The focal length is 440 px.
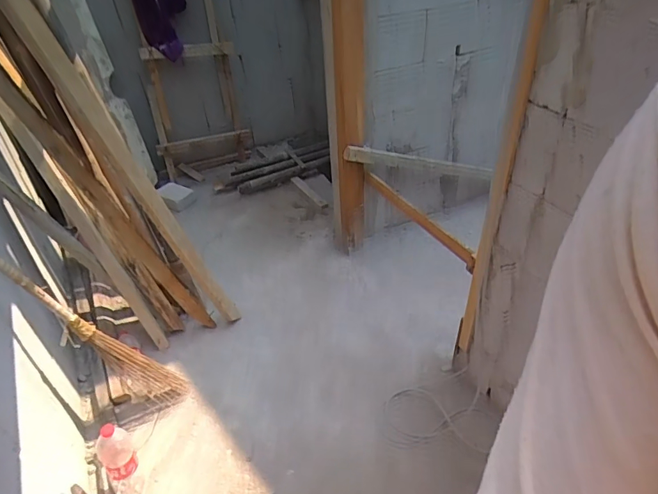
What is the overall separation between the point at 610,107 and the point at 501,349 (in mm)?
822

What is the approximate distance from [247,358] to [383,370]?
20.77 inches

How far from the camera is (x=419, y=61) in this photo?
2.01 metres

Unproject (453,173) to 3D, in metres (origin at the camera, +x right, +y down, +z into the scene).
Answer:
(0.658, -0.390, 2.324)

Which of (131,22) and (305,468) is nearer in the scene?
(305,468)

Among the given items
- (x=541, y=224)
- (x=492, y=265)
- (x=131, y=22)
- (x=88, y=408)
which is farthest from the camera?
(x=131, y=22)

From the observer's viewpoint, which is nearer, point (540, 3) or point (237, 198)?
point (540, 3)

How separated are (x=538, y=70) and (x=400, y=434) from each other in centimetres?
113.9

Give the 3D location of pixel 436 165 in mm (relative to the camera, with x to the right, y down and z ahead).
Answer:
(543, -410, 2216)

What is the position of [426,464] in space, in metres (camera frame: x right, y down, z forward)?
(0.295, 0.659, 1.332)

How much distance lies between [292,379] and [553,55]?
1308 millimetres

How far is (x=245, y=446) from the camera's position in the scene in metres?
1.48

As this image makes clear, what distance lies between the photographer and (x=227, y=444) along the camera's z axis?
148.1 centimetres

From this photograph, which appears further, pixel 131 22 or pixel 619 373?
pixel 131 22

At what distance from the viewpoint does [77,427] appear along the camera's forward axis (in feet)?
4.82

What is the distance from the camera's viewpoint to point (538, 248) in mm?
1128

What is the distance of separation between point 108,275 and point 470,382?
4.481 feet

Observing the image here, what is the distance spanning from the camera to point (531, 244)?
3.643 feet

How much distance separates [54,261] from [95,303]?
0.31 metres

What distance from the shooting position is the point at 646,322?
17.6 cm

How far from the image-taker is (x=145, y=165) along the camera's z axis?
8.977 ft

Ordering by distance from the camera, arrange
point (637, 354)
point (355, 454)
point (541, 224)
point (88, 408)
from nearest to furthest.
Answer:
point (637, 354) → point (541, 224) → point (355, 454) → point (88, 408)

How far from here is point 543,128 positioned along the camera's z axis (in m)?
0.93
